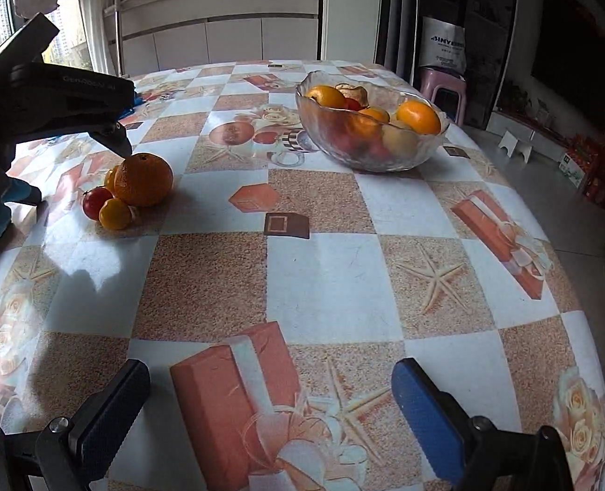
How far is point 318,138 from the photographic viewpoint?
0.202 meters

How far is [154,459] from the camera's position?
0.246 ft

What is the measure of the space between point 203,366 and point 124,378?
0.035 metres

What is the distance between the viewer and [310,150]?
0.750 feet

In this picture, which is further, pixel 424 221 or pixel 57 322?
pixel 424 221

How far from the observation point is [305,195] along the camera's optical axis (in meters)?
0.185

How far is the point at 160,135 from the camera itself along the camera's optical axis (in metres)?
0.244

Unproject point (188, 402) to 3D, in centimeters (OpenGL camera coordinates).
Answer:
(-4.4, -6.1, -9.4)

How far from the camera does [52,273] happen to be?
127mm

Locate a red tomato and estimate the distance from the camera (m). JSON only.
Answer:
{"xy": [94, 202], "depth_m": 0.150}

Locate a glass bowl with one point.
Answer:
(417, 153)

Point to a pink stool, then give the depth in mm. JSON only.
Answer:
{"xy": [445, 83], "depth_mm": 1278}

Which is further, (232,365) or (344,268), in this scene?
(344,268)

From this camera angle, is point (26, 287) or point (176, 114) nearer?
point (26, 287)

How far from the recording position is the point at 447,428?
0.204ft

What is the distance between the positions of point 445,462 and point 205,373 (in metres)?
0.095

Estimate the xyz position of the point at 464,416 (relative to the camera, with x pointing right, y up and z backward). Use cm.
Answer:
(5.0, -4.8, -6.4)

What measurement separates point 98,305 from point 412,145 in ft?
0.697

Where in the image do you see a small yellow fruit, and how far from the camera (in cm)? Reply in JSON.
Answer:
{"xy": [114, 215], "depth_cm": 14.6}

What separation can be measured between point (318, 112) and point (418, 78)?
1547 mm

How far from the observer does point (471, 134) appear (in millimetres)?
1787
